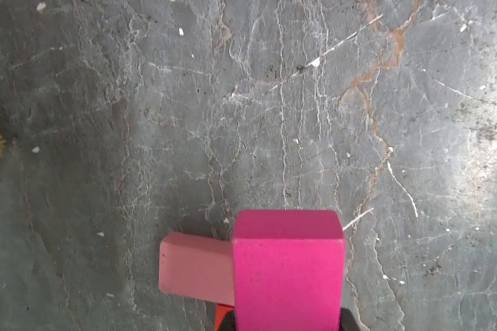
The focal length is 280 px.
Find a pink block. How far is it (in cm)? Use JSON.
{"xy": [195, 269], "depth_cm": 15.3}
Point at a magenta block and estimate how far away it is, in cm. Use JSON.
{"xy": [287, 271], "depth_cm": 7.1}
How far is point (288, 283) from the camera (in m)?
0.072
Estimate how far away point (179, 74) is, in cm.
14.6
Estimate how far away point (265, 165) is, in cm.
15.2
